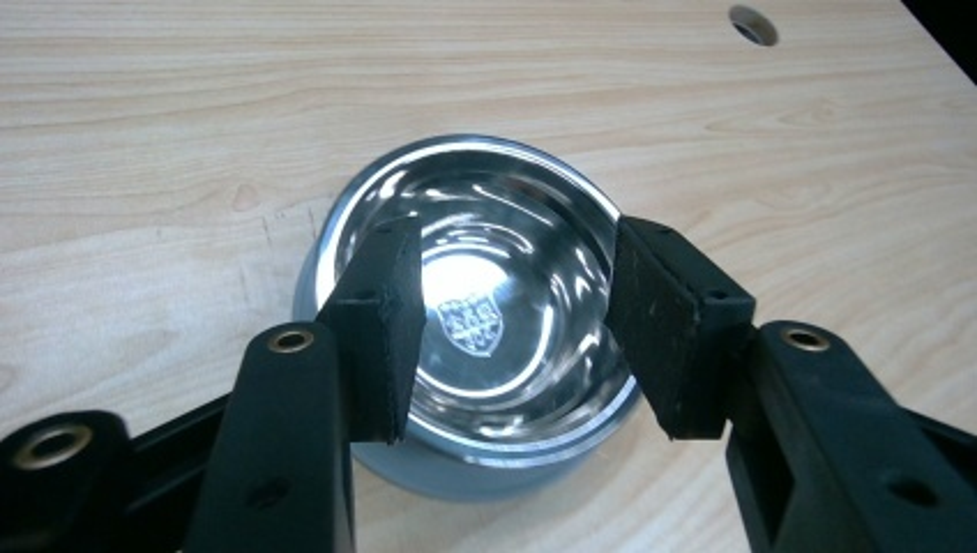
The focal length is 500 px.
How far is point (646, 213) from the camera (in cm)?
29.7
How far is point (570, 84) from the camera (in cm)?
32.8
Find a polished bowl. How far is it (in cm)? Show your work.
Pixel: (524, 385)
Edge pixels: (441, 137), (483, 496)
Size in the image = sqrt((483 - 441)^2 + (496 - 137)^2) = 361 px
Real size ≈ 15.0 cm
Depth = focal length * real size / size in the image = 500 * 15.0 / 361 = 20.8 cm
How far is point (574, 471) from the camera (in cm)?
22.0
